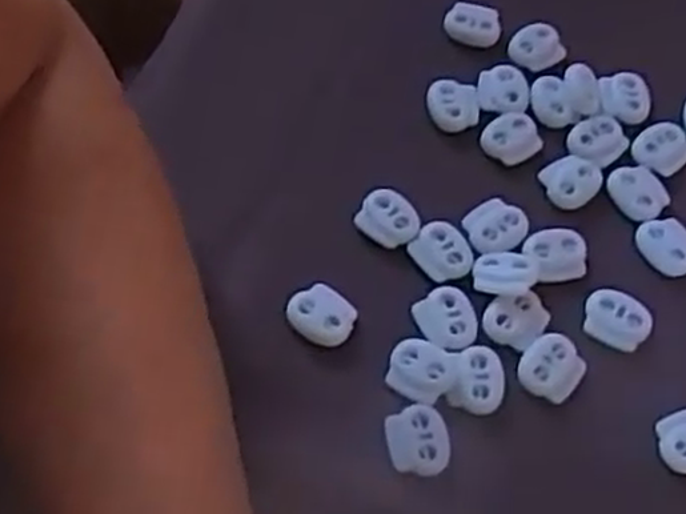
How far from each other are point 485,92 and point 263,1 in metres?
0.171

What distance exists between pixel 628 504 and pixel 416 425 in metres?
0.069

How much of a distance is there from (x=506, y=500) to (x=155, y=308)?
12.3 cm

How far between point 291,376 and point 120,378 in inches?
2.82

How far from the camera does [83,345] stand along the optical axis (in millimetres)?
260

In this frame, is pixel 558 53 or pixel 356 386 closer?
pixel 356 386

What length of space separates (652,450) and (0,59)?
229 mm

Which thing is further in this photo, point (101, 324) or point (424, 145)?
point (424, 145)

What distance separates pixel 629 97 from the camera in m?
0.381

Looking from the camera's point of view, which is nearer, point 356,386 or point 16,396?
point 16,396

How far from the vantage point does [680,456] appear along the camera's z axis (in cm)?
31.3

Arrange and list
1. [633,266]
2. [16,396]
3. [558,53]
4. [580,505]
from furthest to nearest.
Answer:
[558,53], [633,266], [580,505], [16,396]

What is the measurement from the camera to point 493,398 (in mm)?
317

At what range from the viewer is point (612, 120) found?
0.374m

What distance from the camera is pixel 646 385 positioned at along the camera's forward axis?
1.064 feet

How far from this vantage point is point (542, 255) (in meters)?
0.343

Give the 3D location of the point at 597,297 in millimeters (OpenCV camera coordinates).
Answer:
(87, 14, 337)

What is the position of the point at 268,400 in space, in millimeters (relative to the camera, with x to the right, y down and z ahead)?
(-23, 45, 308)

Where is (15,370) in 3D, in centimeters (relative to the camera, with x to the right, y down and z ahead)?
(-8.7, 3.0, 25.9)

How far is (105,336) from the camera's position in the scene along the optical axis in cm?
26.2

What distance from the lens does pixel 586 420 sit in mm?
318

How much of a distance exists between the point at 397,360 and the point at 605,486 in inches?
2.96

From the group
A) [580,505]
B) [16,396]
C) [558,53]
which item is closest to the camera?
[16,396]
